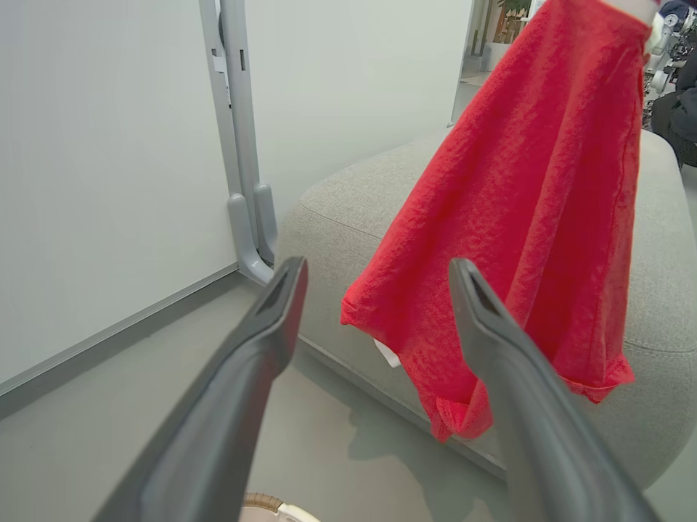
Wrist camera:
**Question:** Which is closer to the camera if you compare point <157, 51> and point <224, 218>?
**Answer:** point <157, 51>

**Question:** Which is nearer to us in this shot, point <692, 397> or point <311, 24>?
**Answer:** point <692, 397>

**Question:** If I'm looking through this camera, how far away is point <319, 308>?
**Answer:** about 50.4 centimetres

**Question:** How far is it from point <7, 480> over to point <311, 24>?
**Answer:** about 91.3 centimetres

